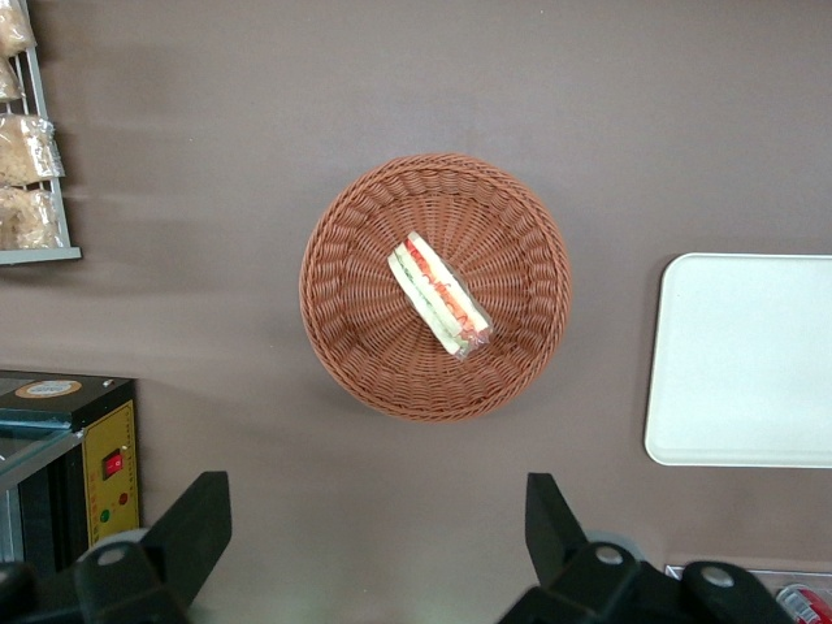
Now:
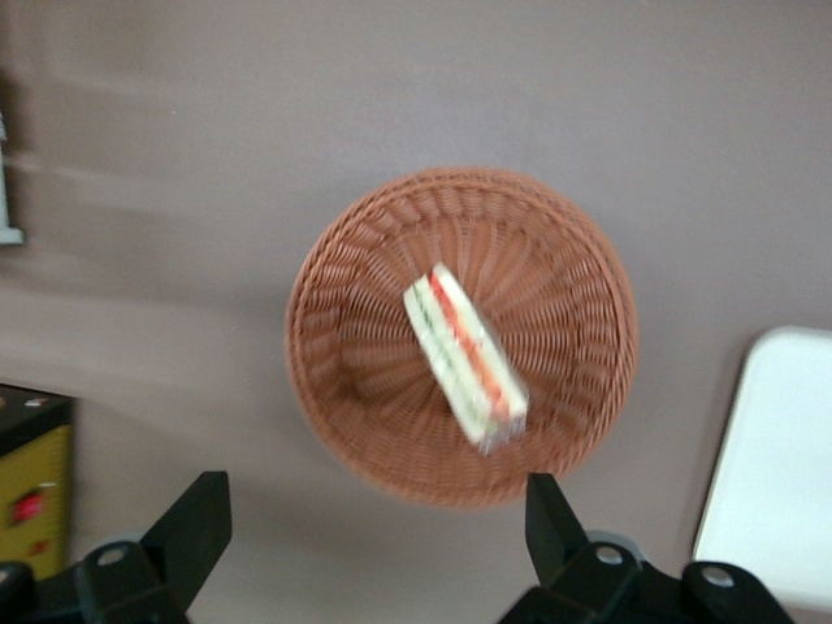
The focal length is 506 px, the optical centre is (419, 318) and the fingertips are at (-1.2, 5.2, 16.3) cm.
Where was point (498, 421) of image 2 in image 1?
[468, 338]
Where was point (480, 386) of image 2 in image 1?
[452, 315]
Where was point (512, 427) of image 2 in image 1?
[479, 340]
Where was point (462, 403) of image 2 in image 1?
[439, 329]
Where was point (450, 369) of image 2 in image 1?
[428, 306]
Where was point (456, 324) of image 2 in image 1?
[430, 273]
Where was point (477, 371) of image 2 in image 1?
[449, 304]
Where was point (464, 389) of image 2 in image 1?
[440, 319]
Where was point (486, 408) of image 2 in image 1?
[457, 329]
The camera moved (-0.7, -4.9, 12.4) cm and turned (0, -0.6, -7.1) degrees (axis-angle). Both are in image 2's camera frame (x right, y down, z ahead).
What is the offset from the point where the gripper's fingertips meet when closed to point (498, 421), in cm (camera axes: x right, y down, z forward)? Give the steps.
Same point in image 1: (468, 338)
Lens distortion: small
Without the rotation = (468, 338) rotated by (0, 0.6, 7.1) degrees = (470, 344)
Parallax in y = 344 - 421 = -77 px
Pixels from centre = 344 - 318 = 26 px
Depth = (focal length × move down - pixels from centre × move ahead) / parallax = (506 × (-4.9) - 26 × 12.4) / (-77) = (-2479.4 - 322.4) / (-77) = -2801.8 / (-77) = 36.4 cm
Right of the camera = (x - centre x) × depth / focal length = (498 - 419) × 36.4 / 506 = 5.7 cm
Down from the camera = (y - centre y) × depth / focal length = (421 - 318) × 36.4 / 506 = 7.4 cm
From the fingertips = (right, down, depth) - fingertips = (5.7, 7.4, 36.4) - (-1.2, 5.2, 16.3) = (6.9, 2.2, 20.1) cm
Would the fingertips close on that exact spot? no
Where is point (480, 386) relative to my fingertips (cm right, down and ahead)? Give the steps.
Same point in image 1: (452, 315)
Lens distortion: small
Without the rotation = (452, 315) rotated by (0, 0.6, 7.1) degrees = (457, 319)
Parallax in y = 319 - 386 = -67 px
Pixels from centre = 319 - 318 = 1 px
Depth = (focal length × move down - pixels from centre × move ahead) / parallax = (506 × (-4.9) - 1 × 12.4) / (-67) = (-2479.4 - 12.4) / (-67) = -2491.8 / (-67) = 37.2 cm
Right of the camera = (x - centre x) × depth / focal length = (480 - 419) × 37.2 / 506 = 4.5 cm
Down from the camera = (y - centre y) × depth / focal length = (386 - 318) × 37.2 / 506 = 5.0 cm
From the fingertips = (right, down, depth) - fingertips = (4.5, 5.0, 37.2) - (-1.2, 5.2, 16.3) = (5.7, -0.2, 20.9) cm
Would the fingertips close on that exact spot? no
